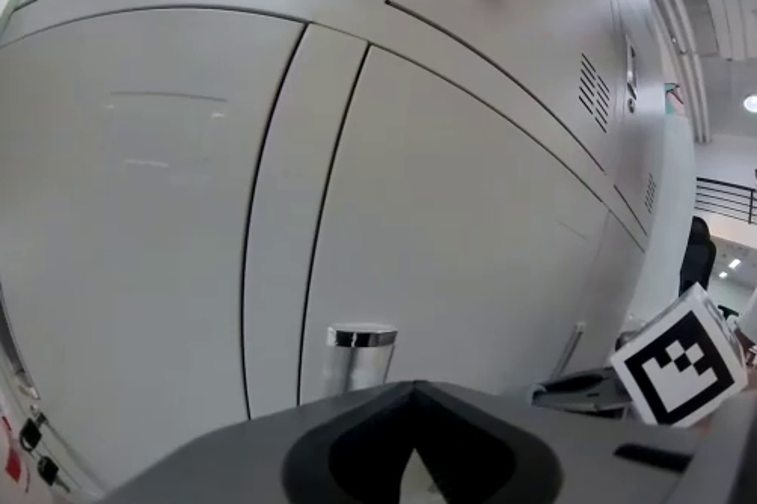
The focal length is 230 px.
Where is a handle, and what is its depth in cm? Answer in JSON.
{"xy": [359, 349], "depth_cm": 12.8}
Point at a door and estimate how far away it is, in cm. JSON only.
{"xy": [441, 236], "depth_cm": 12.9}
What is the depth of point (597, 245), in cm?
22.3
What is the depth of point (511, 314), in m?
0.181
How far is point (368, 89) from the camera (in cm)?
8.9
